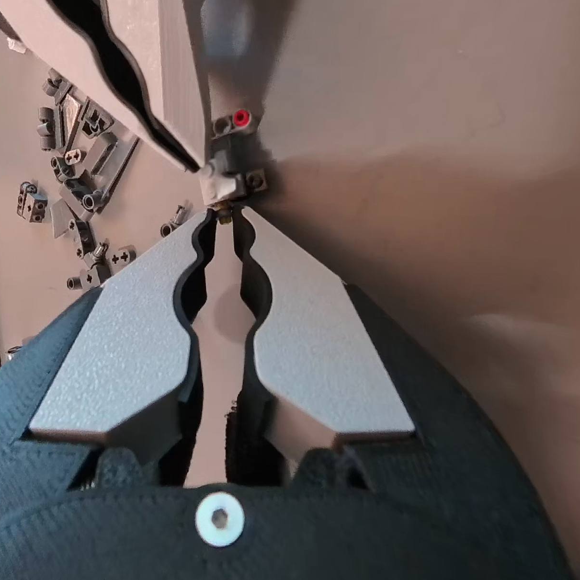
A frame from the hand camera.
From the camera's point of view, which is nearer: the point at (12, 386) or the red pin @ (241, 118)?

Between the point at (12, 386) and the red pin @ (241, 118), the one more in the foreground is the point at (12, 386).

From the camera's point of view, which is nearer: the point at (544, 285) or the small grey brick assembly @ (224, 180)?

Between the point at (544, 285) and the small grey brick assembly @ (224, 180), the one more in the foreground is the point at (544, 285).

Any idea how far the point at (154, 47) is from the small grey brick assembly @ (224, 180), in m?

The straight-line distance between the point at (154, 47) and the small grey brick assembly @ (224, 180) is 0.049 metres.

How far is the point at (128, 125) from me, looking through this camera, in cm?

Along the camera's viewing axis, the point at (128, 125) is 11.4 centimetres out.

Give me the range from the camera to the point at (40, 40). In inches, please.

The distance from the camera to the point at (40, 40) is 3.8 inches.

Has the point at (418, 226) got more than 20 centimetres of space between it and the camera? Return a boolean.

False

